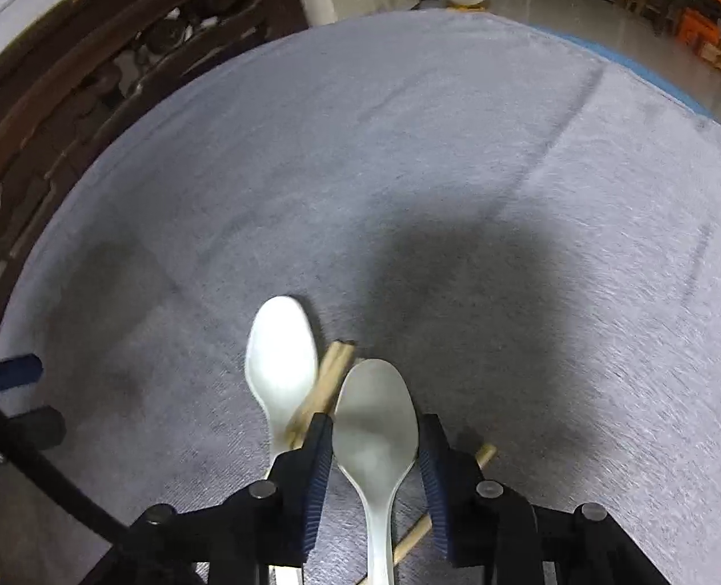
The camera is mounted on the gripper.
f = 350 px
the spot at pixel (579, 447) distance to camera: 112 mm
proximity winner the spot at pixel (220, 523) vs the spot at pixel (92, 346): The spot at pixel (220, 523)
true distance the spot at pixel (424, 193) to the spot at pixel (622, 214): 116 mm
depth offset the spot at pixel (282, 200) relative to the spot at pixel (531, 366): 62 mm
depth to the spot at pixel (424, 193): 179 mm
line length the spot at pixel (220, 523) to the spot at pixel (92, 346): 184 mm
the spot at pixel (282, 200) ↔ the spot at pixel (579, 447) distance: 192 mm
